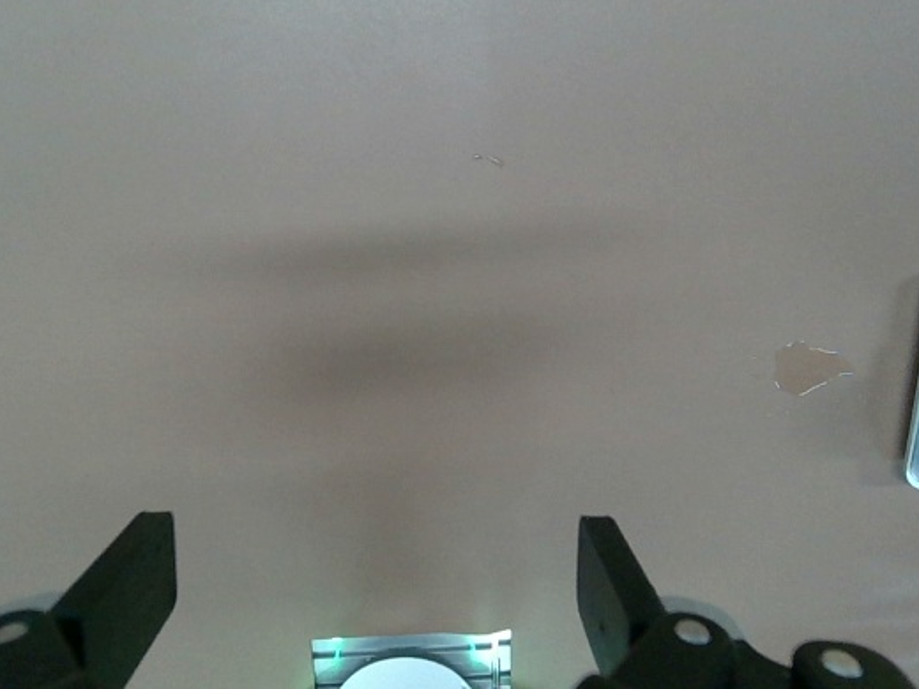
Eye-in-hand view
Width-wise, the small wet stain seen at (803, 370) comes in at 6 centimetres.
The distance from the camera to the small wet stain seen at (803, 370) is 59 centimetres.
